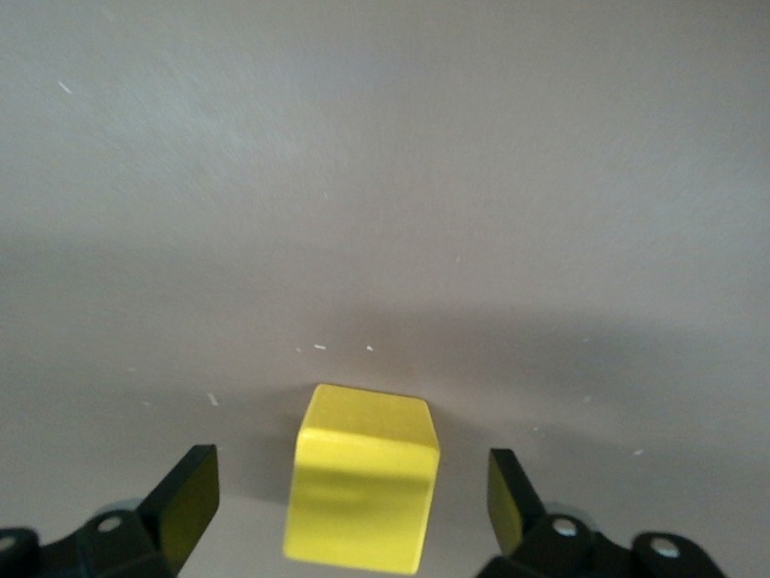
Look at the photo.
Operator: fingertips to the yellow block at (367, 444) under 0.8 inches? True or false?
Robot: True
